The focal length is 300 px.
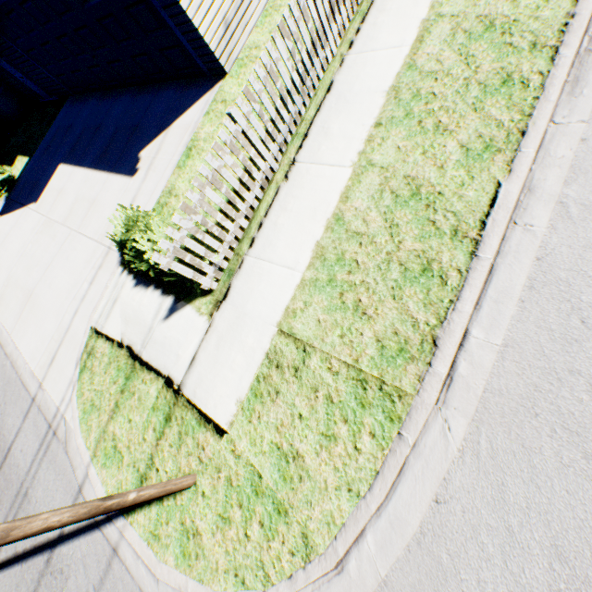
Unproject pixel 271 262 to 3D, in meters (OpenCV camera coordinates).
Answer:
(-0.38, -0.52, 4.55)

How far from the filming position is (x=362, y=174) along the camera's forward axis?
4289 mm

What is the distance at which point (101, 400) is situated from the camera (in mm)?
5316

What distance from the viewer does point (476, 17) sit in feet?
13.9

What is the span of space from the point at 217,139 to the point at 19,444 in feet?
25.2

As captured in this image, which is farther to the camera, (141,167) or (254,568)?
(141,167)

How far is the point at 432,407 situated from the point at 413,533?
1169 millimetres

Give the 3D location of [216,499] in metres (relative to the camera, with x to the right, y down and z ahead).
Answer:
(-1.00, 2.56, 3.73)

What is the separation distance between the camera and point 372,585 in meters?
2.83

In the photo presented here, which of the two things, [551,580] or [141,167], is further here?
[141,167]

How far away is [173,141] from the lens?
7.29 m

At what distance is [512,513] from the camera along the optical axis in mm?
2570

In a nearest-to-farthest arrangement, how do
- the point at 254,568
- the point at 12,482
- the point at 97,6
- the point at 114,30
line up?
the point at 254,568
the point at 12,482
the point at 97,6
the point at 114,30

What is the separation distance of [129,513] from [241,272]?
12.7 ft

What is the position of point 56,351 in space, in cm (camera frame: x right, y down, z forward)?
(-532, 125, 659)

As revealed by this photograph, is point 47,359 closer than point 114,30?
Yes

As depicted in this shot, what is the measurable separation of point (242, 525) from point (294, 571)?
0.74 meters

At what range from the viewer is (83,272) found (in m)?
7.20

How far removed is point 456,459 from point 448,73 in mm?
4920

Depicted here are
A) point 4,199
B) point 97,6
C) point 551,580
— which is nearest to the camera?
point 551,580

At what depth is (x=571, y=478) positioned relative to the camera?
2482 millimetres

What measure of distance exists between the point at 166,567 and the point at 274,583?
1.58 metres

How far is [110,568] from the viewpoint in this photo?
167 inches
